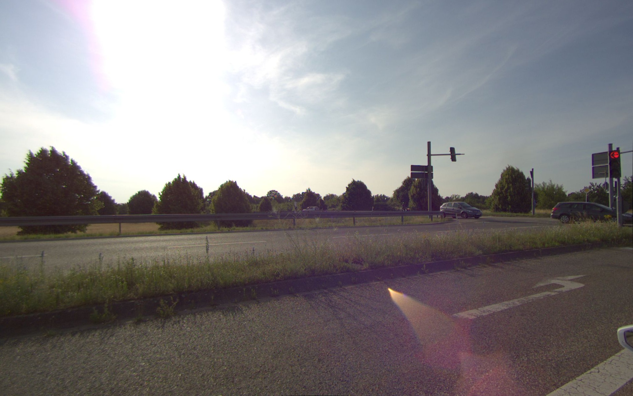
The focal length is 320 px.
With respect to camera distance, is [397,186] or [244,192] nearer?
[244,192]

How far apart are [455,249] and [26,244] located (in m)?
11.9

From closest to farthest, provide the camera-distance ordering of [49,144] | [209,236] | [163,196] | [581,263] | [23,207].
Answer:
[581,263] < [209,236] < [23,207] < [49,144] < [163,196]

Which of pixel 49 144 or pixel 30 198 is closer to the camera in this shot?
pixel 30 198

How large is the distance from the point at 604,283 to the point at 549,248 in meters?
4.02

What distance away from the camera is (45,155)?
65.5ft

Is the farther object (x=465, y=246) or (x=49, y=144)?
(x=49, y=144)

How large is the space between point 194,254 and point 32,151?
18821 mm

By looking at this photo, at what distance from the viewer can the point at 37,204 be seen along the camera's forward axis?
741 inches

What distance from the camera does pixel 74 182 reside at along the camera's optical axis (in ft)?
66.0

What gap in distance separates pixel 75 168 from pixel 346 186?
56568mm

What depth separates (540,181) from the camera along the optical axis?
73.6 metres

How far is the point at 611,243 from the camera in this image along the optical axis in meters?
11.3

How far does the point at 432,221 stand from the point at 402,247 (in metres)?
13.6

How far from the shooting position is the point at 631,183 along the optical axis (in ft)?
229

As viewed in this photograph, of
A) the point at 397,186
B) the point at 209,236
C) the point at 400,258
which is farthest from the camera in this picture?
the point at 397,186

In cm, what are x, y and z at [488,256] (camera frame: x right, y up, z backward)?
(420, -134, -805)

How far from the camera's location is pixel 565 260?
799cm

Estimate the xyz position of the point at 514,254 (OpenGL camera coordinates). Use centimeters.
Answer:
(519, -137, -862)

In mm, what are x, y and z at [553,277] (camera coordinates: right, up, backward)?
(4519, -1424, -6245)

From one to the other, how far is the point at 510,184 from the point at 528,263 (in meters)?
50.9

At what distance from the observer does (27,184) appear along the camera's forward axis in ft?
59.2

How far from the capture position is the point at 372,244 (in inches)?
296
